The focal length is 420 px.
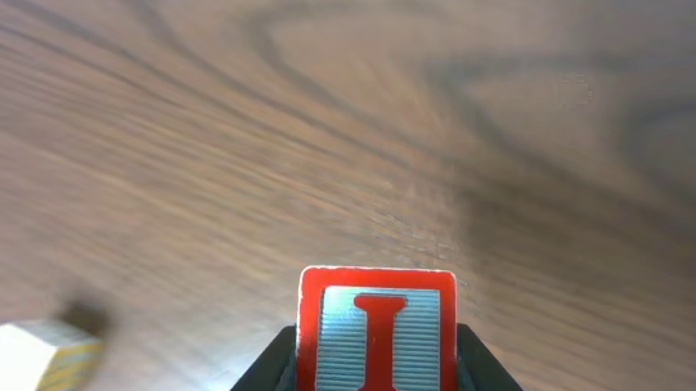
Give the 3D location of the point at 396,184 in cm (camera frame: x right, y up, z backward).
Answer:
(2.5, 0.5, -20.7)

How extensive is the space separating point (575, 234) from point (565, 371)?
6.0 cm

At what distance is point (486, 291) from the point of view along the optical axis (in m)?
0.187

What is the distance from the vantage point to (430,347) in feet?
0.253

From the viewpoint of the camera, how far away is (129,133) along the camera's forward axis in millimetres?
241

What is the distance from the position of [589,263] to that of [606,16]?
12.9 centimetres

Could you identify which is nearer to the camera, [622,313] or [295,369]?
[295,369]

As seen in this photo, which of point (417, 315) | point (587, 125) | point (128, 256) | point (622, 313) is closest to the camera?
point (417, 315)

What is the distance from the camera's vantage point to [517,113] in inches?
8.09

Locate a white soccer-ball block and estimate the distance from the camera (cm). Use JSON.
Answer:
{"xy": [25, 367], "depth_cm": 18.4}

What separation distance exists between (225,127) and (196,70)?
0.042 m

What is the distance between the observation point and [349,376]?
78mm

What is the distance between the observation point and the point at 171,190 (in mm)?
228

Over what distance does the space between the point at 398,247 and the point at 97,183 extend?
170 mm

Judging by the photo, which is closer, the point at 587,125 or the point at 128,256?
the point at 587,125

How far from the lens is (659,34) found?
0.666 feet

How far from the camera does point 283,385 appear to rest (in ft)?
0.244

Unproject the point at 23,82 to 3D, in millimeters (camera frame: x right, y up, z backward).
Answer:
(-197, 68, -263)
